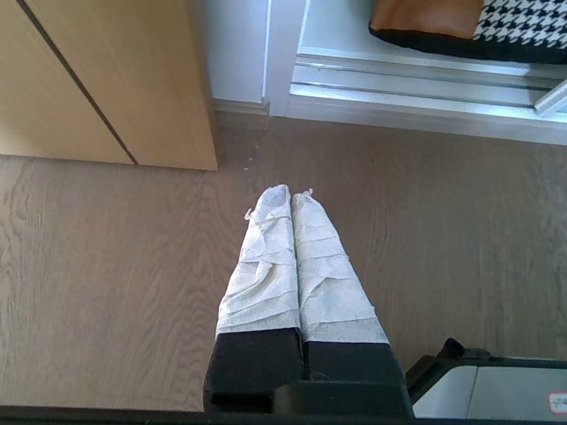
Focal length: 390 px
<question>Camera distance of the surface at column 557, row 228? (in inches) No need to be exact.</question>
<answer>31 inches</answer>
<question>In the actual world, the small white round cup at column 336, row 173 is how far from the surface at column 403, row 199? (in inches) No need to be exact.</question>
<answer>Not in this picture</answer>
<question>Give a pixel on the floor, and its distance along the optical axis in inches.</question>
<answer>column 48, row 265, 26 inches</answer>
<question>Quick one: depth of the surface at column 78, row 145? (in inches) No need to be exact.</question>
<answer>25 inches</answer>
